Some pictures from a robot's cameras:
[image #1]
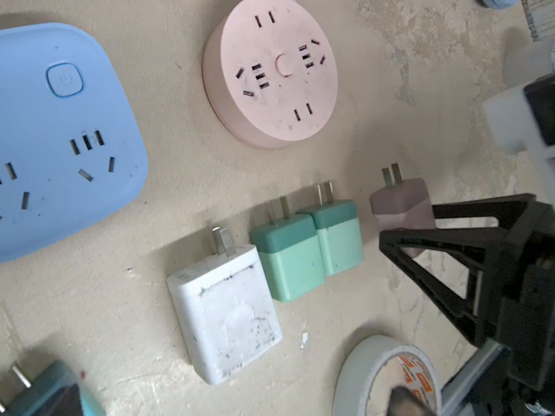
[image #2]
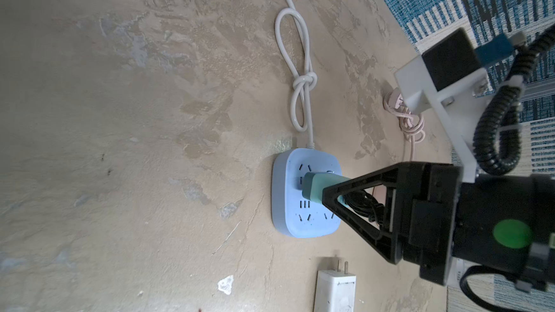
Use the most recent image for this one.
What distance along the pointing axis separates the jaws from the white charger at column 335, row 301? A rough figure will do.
~12 cm.
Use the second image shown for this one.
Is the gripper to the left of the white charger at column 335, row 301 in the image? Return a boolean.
True
